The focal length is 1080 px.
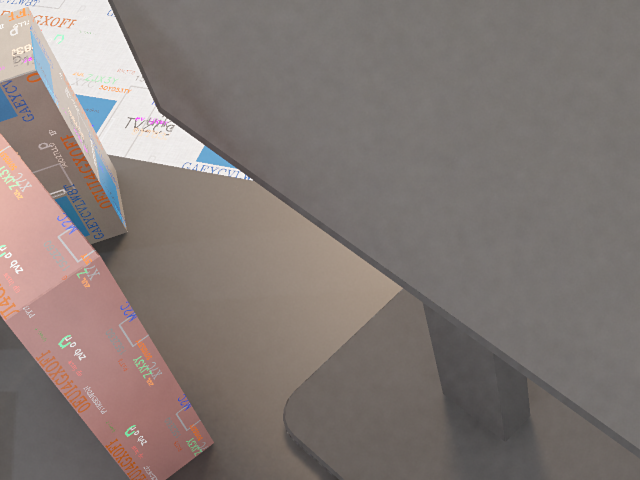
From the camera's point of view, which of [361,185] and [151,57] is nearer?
[361,185]

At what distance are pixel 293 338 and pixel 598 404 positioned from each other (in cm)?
31.0

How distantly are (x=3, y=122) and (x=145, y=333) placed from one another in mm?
227

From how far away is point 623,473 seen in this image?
0.675 meters

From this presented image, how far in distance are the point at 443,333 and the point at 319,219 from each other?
102 mm

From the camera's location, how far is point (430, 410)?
2.387ft

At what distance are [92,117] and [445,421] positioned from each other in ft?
5.049

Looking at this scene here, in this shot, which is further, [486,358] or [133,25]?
[133,25]

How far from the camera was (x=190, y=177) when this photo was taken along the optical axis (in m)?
0.915

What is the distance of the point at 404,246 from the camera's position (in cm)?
57.9

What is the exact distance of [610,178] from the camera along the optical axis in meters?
0.388

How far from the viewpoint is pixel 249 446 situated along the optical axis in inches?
29.52

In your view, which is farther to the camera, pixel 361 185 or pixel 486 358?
pixel 486 358

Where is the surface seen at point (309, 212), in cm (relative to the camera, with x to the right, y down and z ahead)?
(-0.6, -1.7, 65.7)

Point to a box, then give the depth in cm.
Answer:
[55, 130], 79.0 cm

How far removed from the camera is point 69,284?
1.903 feet

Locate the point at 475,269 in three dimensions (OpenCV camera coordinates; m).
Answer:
(0.076, 0.014, 0.530)

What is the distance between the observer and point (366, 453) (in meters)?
0.718
